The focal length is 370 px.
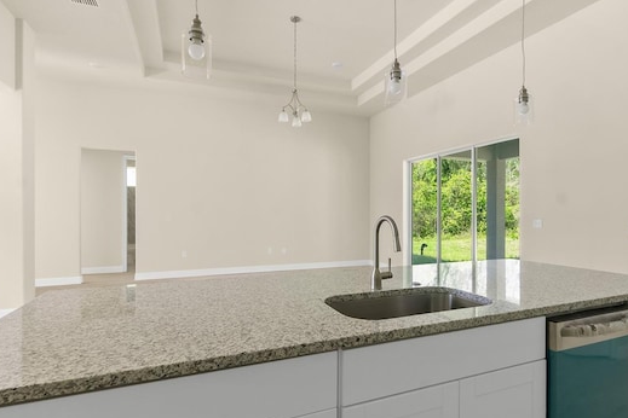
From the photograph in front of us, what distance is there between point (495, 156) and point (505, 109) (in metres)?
0.63

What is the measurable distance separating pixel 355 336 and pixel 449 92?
5439 millimetres

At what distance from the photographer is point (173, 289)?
1.64 meters

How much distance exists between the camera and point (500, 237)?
481 centimetres

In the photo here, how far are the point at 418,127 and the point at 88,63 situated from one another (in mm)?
4971

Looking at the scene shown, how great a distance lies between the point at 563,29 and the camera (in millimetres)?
3924

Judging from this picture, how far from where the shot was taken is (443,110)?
576 centimetres

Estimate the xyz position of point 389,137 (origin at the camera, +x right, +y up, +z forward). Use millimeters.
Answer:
(1481, 1406, 7303)

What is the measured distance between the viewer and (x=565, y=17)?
385 centimetres

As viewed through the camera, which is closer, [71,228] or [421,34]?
[421,34]

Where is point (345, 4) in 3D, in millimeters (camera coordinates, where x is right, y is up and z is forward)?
(358, 2272, 4197)

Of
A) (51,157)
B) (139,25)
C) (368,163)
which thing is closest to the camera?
(139,25)

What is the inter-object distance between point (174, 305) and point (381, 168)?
6.60 meters

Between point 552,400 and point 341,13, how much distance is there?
432 centimetres

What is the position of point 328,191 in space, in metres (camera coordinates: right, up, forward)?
(0.31, 0.35, 7.66)

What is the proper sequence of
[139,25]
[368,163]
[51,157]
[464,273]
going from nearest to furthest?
[464,273]
[139,25]
[51,157]
[368,163]

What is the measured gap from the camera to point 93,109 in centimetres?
627

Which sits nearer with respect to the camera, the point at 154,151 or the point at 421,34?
the point at 421,34

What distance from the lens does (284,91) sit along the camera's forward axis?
21.7 ft

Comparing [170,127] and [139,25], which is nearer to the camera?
[139,25]

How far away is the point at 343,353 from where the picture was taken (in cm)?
101

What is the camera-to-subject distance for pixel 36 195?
600cm

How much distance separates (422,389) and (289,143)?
656 centimetres
